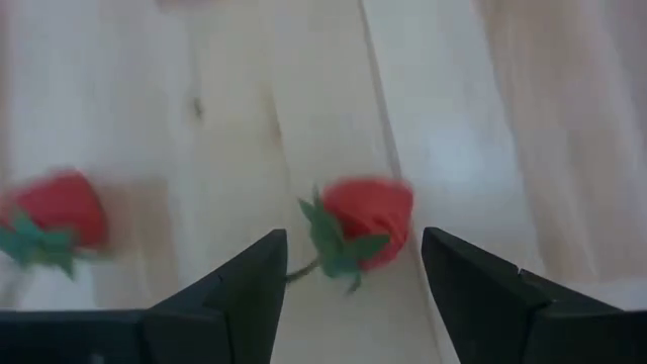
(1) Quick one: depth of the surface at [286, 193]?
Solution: Depth: 13.2 centimeters.
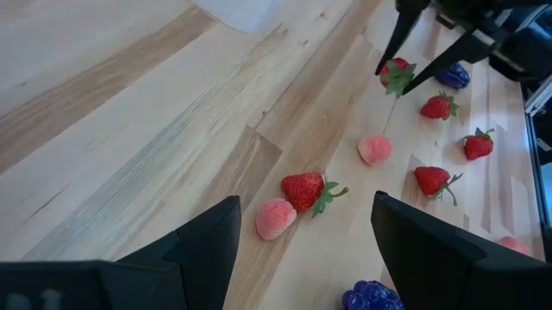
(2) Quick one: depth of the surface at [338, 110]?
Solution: Depth: 31.4 centimeters.
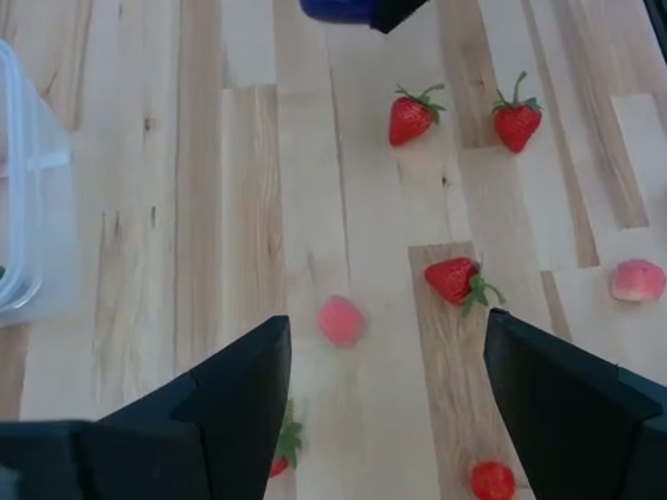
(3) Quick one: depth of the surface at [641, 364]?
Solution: Depth: 28.9 centimeters.
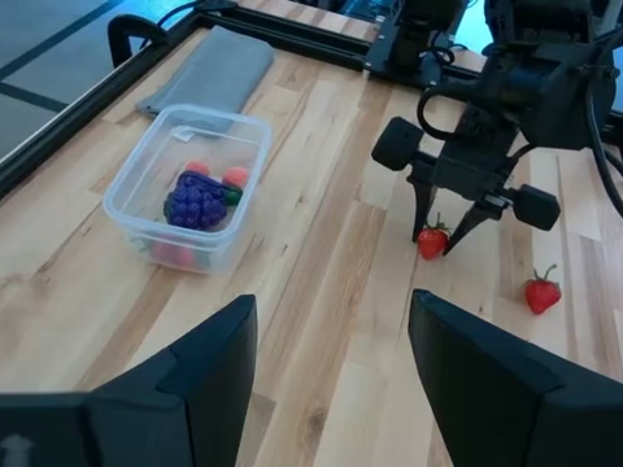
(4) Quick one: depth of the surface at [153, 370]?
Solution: Depth: 6.4 centimeters.
